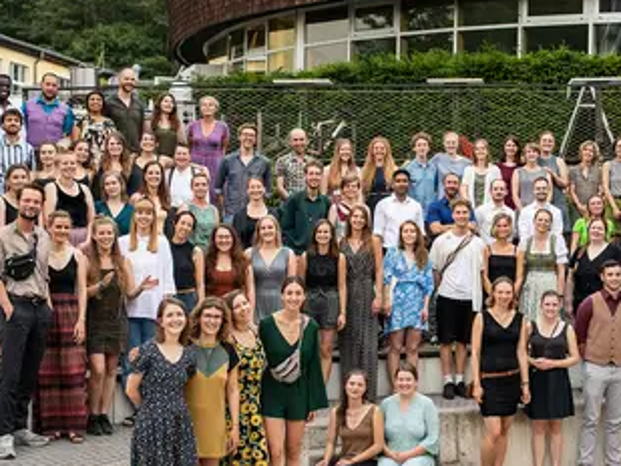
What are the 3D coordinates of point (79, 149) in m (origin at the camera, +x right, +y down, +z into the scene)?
(-2.00, -0.73, 11.39)

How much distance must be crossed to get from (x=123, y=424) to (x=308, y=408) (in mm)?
1850

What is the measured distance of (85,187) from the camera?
35.3 feet

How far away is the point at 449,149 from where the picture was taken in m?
12.9

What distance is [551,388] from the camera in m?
10.9

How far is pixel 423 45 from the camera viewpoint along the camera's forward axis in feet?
73.7

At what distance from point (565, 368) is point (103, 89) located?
7140 mm

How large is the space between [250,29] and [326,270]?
52.7ft

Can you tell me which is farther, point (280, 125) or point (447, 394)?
point (280, 125)

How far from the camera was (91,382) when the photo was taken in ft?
33.6

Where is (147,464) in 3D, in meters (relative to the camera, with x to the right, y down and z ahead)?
(-1.02, 1.46, 8.19)

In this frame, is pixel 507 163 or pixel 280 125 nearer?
pixel 507 163

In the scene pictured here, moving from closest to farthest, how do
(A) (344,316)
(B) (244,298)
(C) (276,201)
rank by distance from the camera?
(B) (244,298) < (A) (344,316) < (C) (276,201)

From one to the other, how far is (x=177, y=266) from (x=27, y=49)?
1756 inches

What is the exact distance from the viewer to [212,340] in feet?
28.3

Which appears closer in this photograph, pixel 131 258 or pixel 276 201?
pixel 131 258

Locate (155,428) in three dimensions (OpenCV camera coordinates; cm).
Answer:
(-98, 124, 823)

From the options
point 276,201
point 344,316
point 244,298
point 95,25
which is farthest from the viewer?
point 95,25

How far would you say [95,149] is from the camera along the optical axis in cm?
1253

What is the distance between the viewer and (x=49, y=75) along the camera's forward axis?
1296 cm

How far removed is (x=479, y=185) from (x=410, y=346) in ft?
6.39

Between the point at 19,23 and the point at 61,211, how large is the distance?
61.7 meters

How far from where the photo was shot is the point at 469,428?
11111 mm
